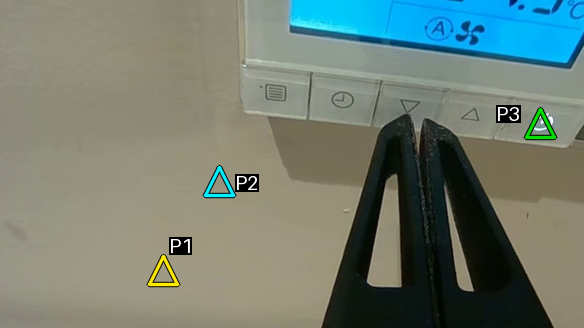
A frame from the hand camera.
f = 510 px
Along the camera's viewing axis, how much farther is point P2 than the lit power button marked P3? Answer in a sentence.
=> The depth gap between the lit power button marked P3 and the farther point P2 is 0.054 m.
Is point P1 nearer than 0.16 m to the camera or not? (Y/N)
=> N
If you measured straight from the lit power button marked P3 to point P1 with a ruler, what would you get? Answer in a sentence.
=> The distance of the lit power button marked P3 from point P1 is about 0.157 m.
